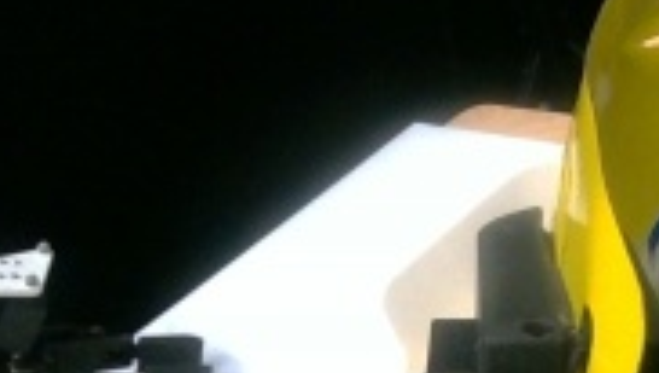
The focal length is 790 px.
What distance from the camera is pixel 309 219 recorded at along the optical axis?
27.07 inches

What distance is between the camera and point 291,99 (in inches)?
52.47

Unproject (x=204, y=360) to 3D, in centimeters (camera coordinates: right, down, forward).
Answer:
(-8.6, 12.3, 57.0)

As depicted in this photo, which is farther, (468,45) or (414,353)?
(468,45)

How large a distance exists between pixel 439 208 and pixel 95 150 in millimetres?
699

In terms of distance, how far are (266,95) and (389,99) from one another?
25.2 centimetres

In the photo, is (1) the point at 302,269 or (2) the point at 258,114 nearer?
(1) the point at 302,269

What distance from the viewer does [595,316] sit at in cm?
7.8

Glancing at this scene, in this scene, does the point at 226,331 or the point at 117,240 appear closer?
the point at 226,331

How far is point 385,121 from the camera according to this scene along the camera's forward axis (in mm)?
1451

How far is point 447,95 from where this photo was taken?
1.529 metres

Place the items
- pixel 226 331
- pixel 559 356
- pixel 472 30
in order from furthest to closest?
pixel 472 30 → pixel 226 331 → pixel 559 356

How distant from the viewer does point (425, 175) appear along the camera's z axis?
0.658m

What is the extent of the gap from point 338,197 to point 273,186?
639 millimetres

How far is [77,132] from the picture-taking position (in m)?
1.157

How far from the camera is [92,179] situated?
117.5 centimetres

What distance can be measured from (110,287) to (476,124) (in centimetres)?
68.8

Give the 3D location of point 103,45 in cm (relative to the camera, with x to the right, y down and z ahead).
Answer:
(-30.2, -19.1, 116.3)

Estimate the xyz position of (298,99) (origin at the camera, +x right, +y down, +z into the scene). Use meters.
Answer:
(-0.045, -0.142, 1.342)

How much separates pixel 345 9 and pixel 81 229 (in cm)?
55.7

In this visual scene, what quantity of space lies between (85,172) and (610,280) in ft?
3.767

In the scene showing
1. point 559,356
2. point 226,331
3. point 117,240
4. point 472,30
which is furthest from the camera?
point 472,30

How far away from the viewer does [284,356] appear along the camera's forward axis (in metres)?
0.531
